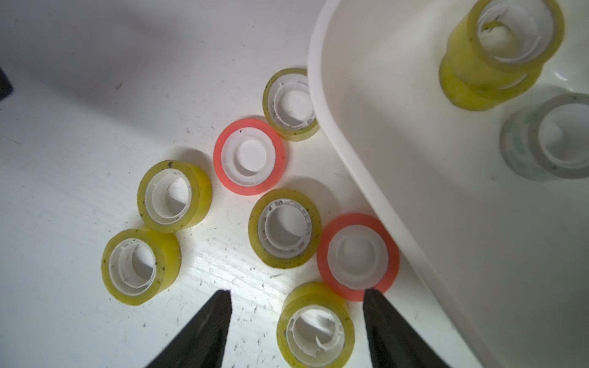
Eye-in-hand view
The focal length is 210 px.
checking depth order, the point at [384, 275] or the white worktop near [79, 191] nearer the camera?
the point at [384, 275]
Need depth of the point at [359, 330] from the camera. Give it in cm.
roughly 14.4cm
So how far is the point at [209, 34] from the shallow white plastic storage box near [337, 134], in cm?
roughly 14.7cm
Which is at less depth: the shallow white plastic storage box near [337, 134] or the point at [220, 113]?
the shallow white plastic storage box near [337, 134]
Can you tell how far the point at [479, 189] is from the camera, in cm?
roughly 13.7cm
